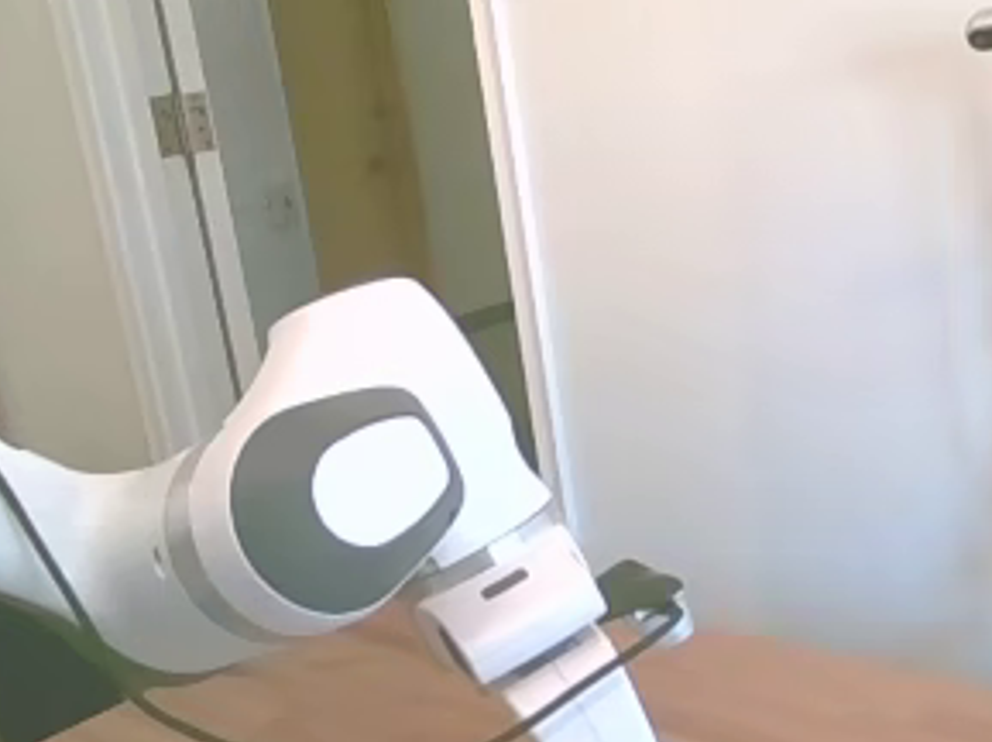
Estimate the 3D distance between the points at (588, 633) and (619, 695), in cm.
3.1
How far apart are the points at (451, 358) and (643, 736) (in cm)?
18.6
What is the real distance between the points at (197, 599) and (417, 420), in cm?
11.3
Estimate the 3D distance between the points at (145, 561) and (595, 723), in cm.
19.5
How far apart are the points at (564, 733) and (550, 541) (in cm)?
9.4
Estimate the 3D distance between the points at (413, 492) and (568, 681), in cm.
10.0
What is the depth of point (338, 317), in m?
0.58
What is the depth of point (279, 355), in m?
0.58
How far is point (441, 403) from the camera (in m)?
0.59
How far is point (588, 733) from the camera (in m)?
0.55
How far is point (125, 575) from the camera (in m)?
0.56
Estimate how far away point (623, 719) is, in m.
0.55
